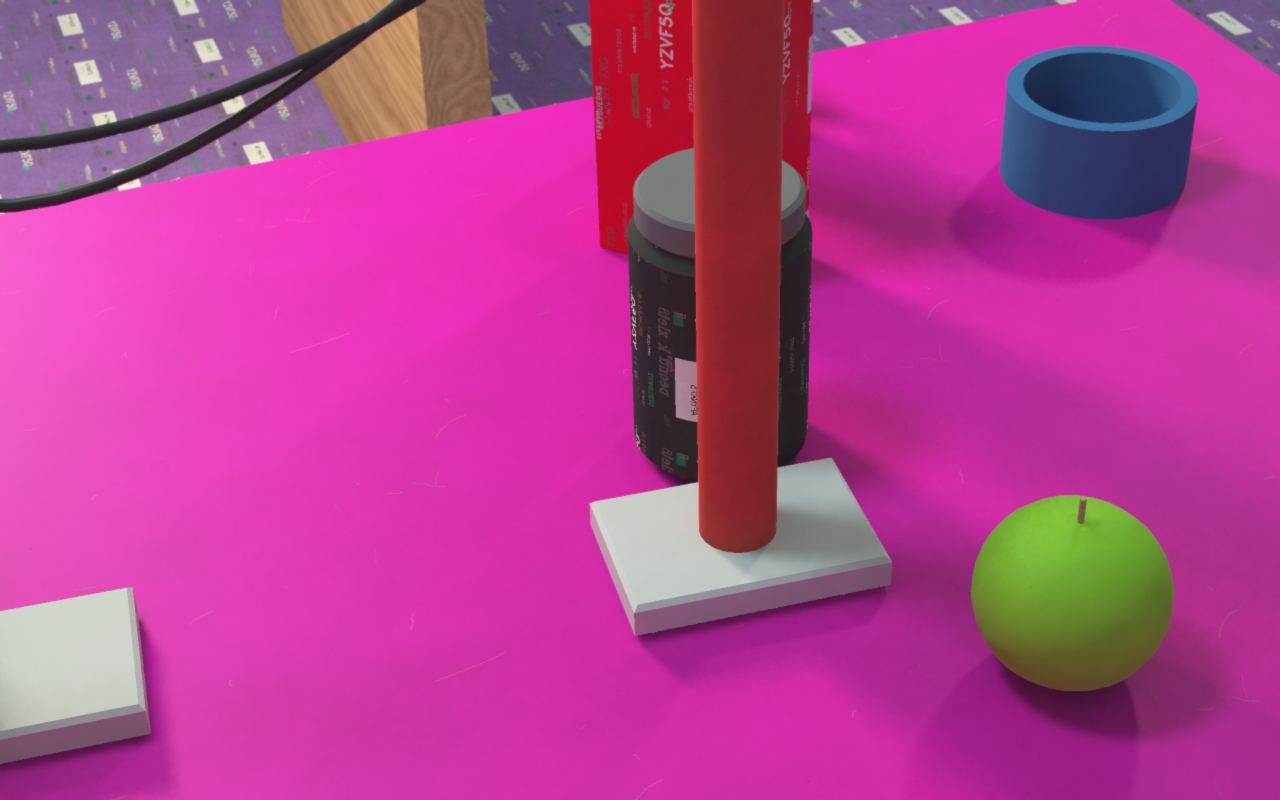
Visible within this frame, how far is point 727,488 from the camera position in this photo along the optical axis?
0.763m

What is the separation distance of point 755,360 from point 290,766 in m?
0.215

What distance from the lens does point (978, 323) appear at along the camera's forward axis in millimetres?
930

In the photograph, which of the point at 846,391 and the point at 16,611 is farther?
the point at 846,391

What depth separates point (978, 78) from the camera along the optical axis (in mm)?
1127

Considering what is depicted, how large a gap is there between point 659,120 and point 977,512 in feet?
0.787

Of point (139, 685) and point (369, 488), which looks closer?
point (139, 685)

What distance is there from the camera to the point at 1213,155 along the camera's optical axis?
1050mm

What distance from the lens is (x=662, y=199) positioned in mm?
784

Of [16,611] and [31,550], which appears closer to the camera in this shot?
[16,611]

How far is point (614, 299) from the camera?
954 millimetres

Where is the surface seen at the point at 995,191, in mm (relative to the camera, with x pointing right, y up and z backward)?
(176, 103, -1026)

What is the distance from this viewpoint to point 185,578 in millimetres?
799

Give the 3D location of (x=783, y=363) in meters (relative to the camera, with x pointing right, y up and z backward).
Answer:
(0.056, 0.014, -0.808)

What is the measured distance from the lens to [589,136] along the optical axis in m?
1.084

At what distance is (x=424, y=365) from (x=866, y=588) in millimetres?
241

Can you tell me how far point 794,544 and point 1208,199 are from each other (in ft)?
1.161

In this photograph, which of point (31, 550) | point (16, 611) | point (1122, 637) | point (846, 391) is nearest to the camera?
point (1122, 637)

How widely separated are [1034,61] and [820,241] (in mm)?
151

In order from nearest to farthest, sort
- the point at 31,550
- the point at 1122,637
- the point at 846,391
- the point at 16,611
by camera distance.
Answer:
the point at 1122,637 → the point at 16,611 → the point at 31,550 → the point at 846,391

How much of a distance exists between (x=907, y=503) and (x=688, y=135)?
209 millimetres

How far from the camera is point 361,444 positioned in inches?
34.16

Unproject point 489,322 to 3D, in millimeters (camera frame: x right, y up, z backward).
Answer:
(-68, 35, -941)
